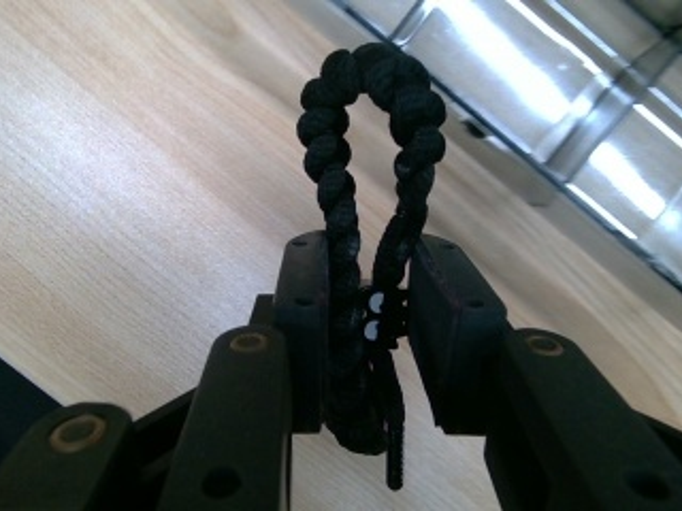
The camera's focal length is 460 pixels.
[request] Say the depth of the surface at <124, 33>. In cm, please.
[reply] 14.2 centimeters
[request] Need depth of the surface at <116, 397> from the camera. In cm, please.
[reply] 15.7 centimeters
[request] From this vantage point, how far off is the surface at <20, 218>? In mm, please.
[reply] 149 millimeters
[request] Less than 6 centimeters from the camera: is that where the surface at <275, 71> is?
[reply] No
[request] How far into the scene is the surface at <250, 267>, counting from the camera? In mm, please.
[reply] 151 millimeters
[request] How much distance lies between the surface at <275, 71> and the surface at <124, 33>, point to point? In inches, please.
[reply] 1.9 inches
